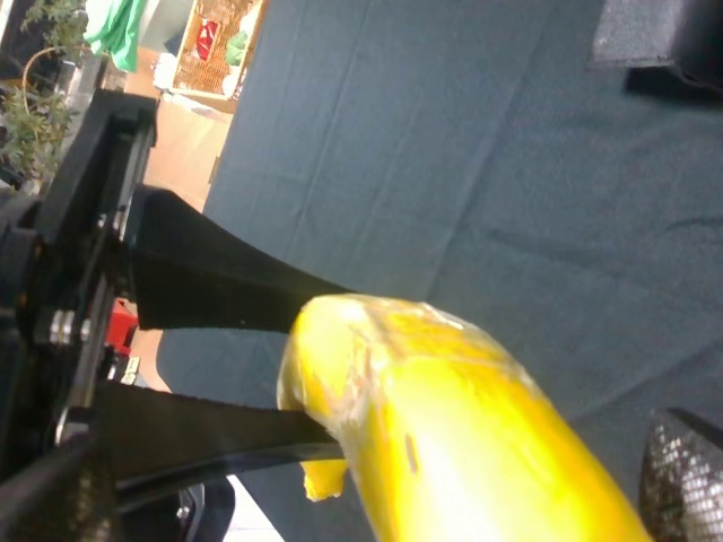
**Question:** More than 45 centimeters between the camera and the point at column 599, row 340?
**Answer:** No

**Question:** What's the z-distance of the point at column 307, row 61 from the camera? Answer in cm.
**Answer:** About 60.4 centimeters

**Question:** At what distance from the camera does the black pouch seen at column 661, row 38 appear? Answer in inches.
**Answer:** About 11.2 inches

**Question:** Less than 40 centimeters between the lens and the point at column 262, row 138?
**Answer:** No

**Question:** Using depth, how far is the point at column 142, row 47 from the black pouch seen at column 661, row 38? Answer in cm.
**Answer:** About 149.5 centimeters

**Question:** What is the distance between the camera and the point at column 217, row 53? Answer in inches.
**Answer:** About 55.6 inches

